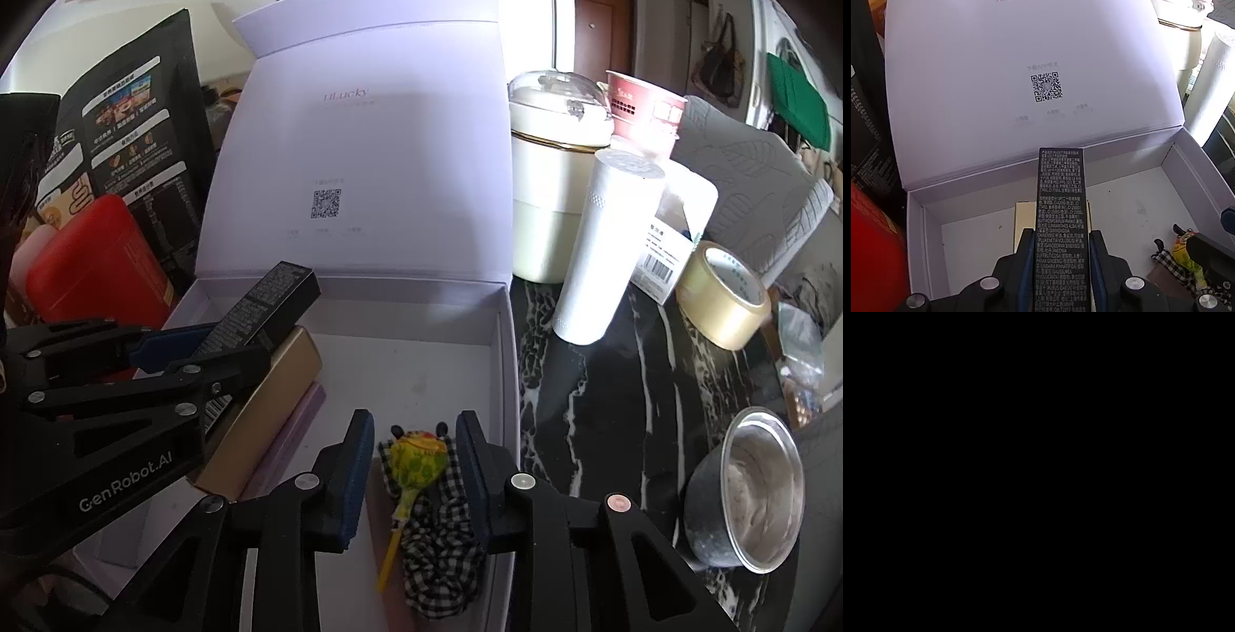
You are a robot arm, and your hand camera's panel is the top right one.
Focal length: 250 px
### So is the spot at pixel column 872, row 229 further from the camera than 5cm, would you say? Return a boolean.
True

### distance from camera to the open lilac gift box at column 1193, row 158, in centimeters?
17.7cm

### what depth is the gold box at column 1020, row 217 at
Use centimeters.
13.7cm

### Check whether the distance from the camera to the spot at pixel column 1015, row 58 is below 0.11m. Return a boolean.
False

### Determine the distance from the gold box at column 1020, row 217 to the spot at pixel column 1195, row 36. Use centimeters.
22.8cm

